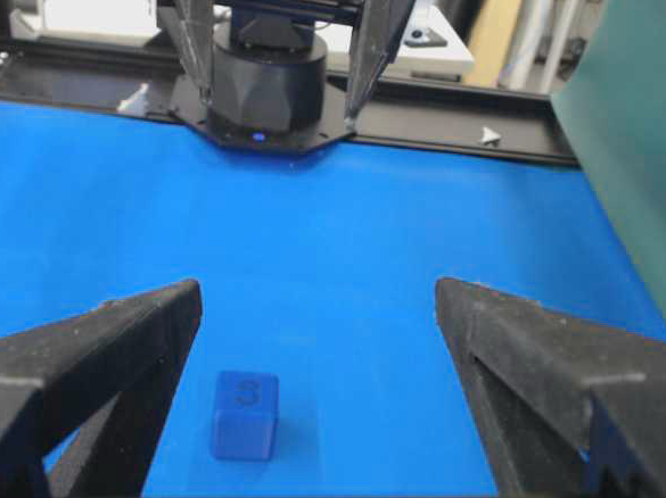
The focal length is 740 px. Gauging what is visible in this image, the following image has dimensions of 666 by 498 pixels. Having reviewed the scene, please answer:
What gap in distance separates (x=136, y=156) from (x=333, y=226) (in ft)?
0.649

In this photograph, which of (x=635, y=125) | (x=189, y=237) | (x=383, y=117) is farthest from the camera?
(x=383, y=117)

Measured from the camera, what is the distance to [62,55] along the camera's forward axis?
2.747 feet

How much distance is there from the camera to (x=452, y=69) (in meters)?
1.088

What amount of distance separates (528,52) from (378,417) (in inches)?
67.84

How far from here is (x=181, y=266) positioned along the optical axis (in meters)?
0.577

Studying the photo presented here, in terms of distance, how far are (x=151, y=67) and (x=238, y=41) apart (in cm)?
16.7

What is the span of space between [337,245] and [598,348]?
1.754 ft

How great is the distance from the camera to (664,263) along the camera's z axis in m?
0.636

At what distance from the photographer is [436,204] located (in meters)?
0.708

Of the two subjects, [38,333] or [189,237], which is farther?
[189,237]

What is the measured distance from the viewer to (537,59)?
2.124m

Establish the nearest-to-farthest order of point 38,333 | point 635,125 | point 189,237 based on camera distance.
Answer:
point 38,333 < point 189,237 < point 635,125

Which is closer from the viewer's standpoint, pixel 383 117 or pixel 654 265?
pixel 654 265

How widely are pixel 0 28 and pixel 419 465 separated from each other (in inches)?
27.21

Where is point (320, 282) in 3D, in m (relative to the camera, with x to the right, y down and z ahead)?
(-0.010, 0.027, 0.594)

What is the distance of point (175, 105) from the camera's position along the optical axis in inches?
29.70

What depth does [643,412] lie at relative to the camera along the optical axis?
8.4 cm

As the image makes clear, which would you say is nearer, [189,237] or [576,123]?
[189,237]

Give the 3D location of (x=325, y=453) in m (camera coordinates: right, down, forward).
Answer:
(-0.005, 0.128, 0.462)

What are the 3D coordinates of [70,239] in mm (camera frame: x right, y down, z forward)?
(-206, -8, 578)

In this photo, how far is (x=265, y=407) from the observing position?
43.3 centimetres

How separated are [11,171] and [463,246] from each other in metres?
0.399
